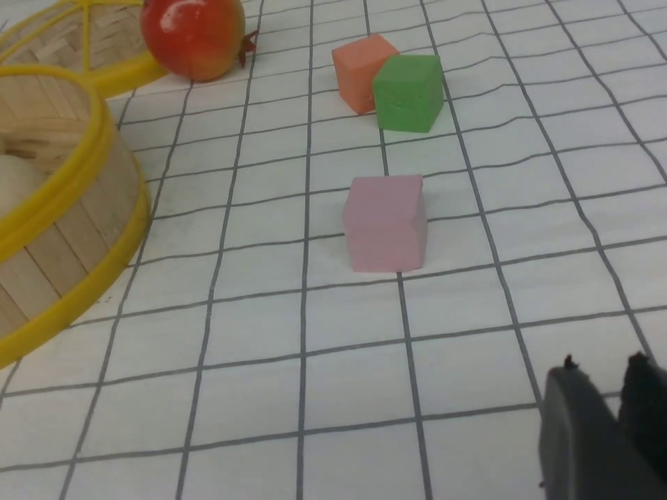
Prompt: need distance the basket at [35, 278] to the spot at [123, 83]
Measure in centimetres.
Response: 25.9 centimetres

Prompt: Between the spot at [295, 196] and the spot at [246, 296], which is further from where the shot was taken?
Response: the spot at [295, 196]

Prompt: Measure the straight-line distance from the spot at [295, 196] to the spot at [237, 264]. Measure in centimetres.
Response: 6.2 centimetres

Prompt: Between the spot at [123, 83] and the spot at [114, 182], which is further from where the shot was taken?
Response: the spot at [123, 83]

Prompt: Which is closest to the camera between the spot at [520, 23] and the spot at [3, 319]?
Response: the spot at [3, 319]

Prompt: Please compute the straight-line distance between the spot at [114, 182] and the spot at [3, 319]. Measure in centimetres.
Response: 9.3 centimetres

